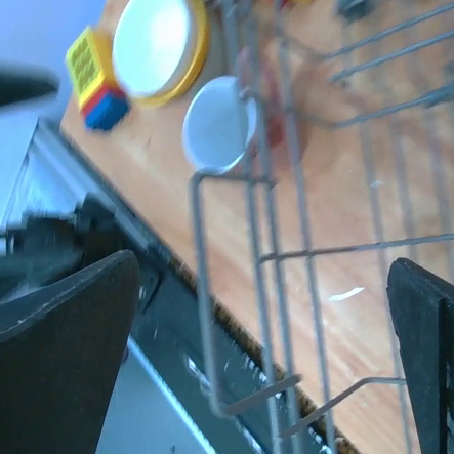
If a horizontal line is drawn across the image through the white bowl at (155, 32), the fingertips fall below it.
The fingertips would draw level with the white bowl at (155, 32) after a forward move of 343 mm.
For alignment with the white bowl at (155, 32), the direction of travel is left.
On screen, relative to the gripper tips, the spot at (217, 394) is lower.
